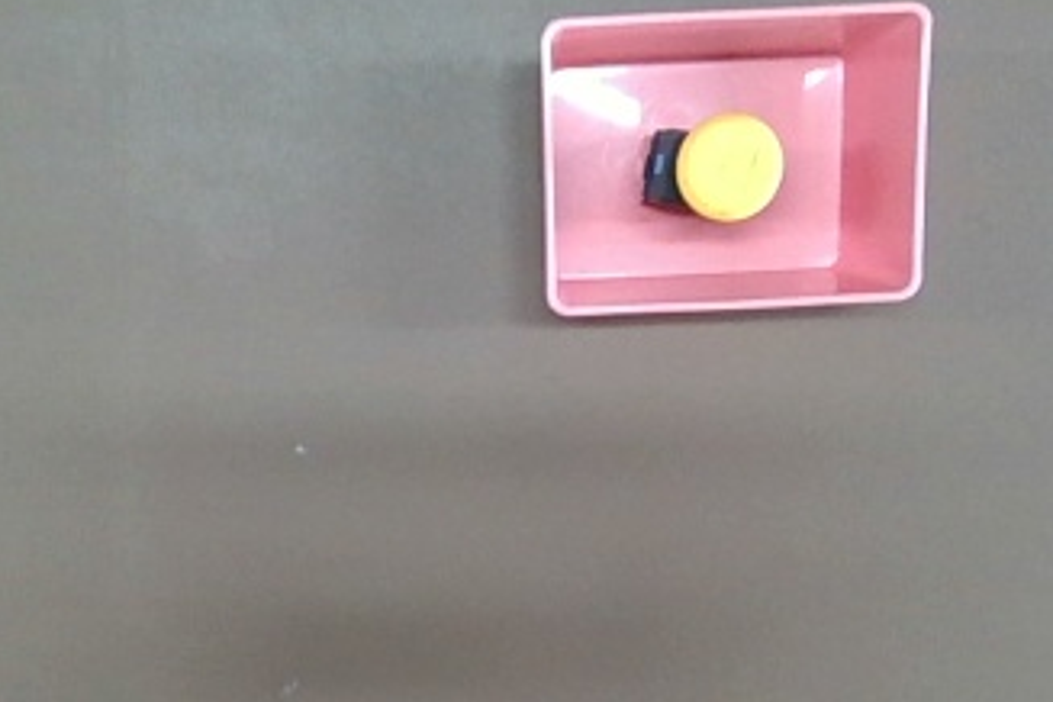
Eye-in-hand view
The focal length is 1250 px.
width across the yellow button at [732, 162] ... 4.0cm
Distance (the pink bin at [832, 75], the yellow button at [732, 162]) ... 10.6cm
